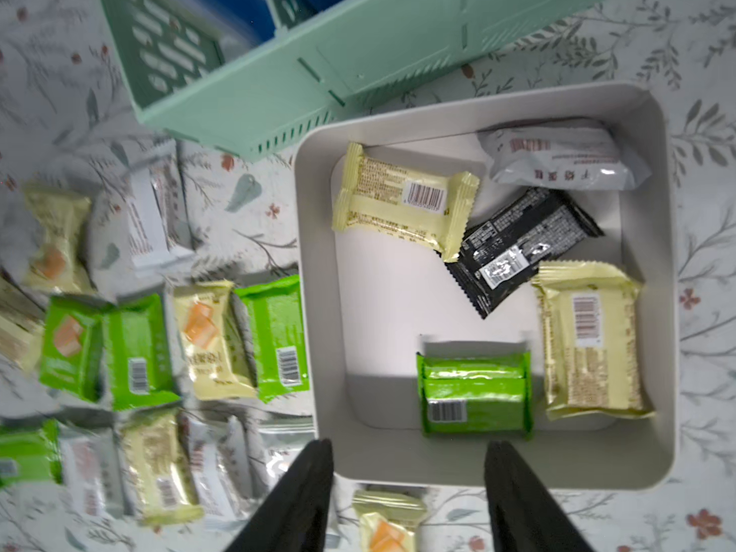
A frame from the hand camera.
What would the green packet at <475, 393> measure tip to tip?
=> around 7.0 cm
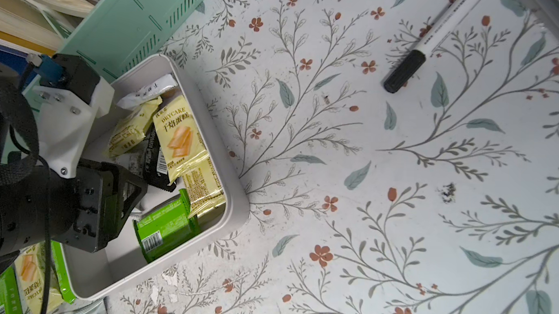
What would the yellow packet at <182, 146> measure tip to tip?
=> around 7.2 cm
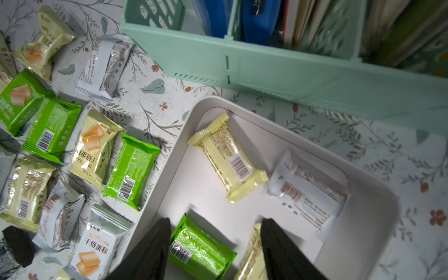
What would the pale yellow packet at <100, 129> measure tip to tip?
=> around 8.1 cm
